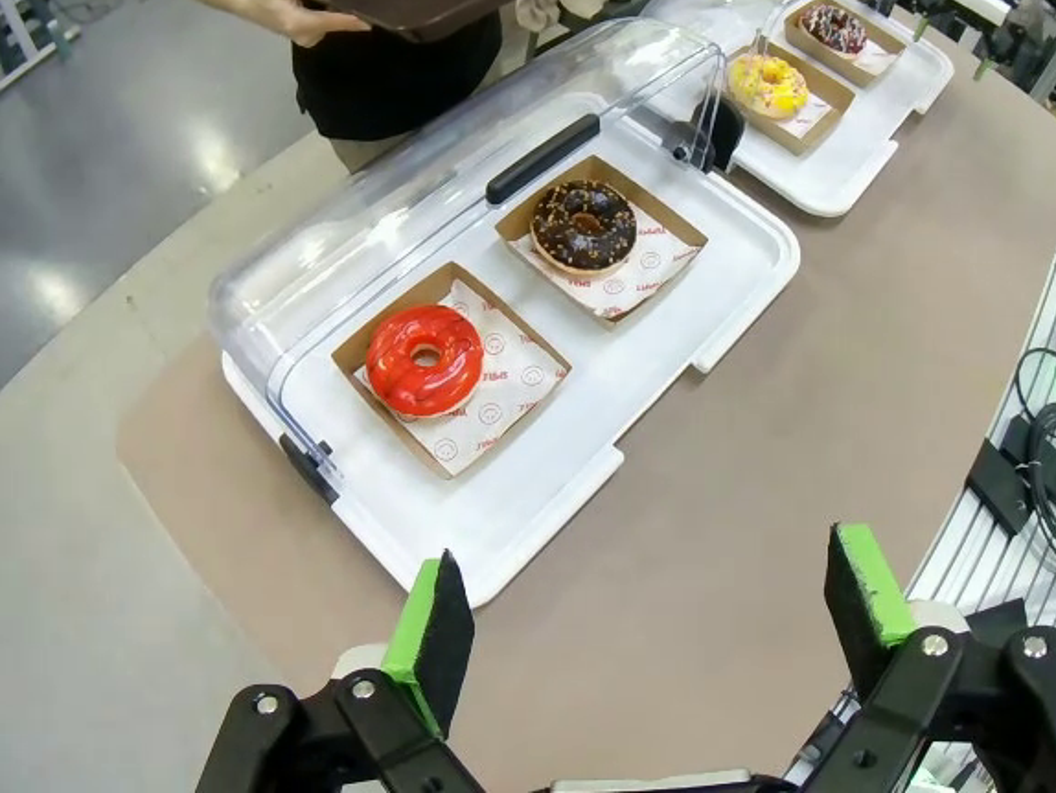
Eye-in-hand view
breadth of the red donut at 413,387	8.8 cm.
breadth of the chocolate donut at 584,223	9.2 cm.
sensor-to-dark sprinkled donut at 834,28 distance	75.9 cm.
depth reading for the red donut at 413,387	48.1 cm.
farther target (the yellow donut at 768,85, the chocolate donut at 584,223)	The yellow donut.
